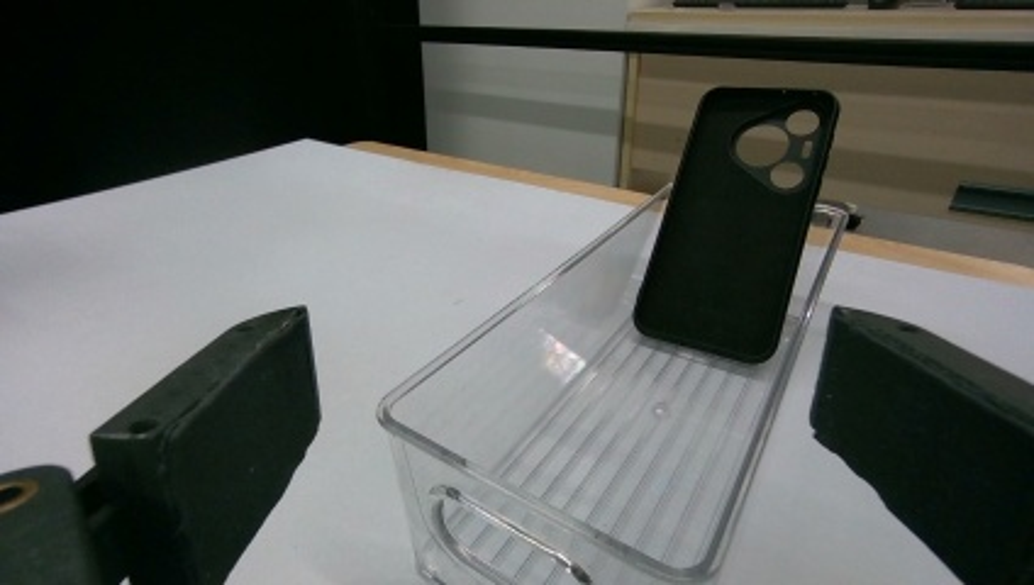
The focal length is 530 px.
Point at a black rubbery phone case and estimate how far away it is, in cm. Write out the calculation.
Location: (715, 291)
Edge pixels: (671, 197), (806, 233)
Span in the image = √((806 - 671)² + (233 - 197)²) = 140 px
Physical span ≈ 7.6 cm
Distance from the camera = focal length · physical span / span in the image = 530 · 7.6 / 140 = 28.8 cm
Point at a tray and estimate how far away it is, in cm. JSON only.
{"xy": [579, 432], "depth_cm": 24.3}
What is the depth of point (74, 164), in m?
1.15
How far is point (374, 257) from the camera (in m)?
0.41
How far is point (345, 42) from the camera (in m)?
1.54
